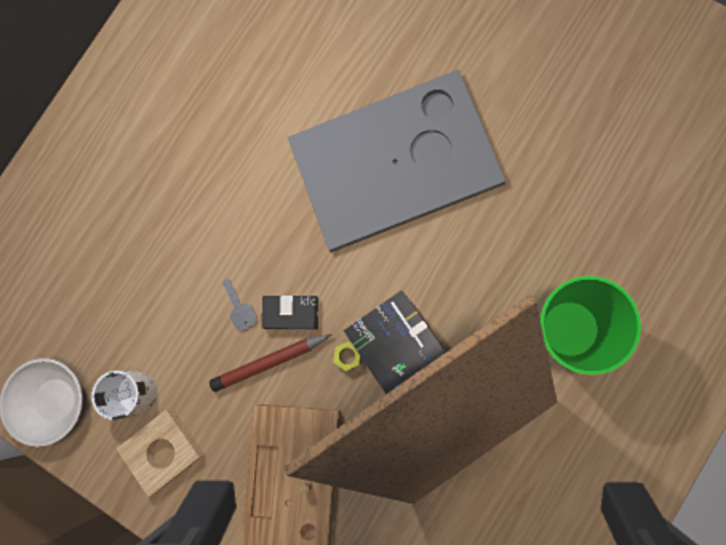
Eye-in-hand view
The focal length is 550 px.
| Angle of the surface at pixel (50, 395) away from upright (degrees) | 90 deg |
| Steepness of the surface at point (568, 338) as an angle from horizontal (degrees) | 0 deg |
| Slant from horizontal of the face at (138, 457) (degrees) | 1 deg |
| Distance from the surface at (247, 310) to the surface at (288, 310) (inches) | 2 in |
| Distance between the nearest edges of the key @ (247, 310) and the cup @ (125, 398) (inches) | 4 in |
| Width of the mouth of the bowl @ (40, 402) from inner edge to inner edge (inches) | 3 in |
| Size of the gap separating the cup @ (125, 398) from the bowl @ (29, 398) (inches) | 1 in |
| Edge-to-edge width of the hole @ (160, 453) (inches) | 1 in |
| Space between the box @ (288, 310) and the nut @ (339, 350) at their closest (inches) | 1 in |
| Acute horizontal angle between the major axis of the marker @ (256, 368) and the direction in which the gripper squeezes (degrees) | 23 deg |
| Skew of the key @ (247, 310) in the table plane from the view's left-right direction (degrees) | 63 deg |
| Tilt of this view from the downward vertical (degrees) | 13 deg |
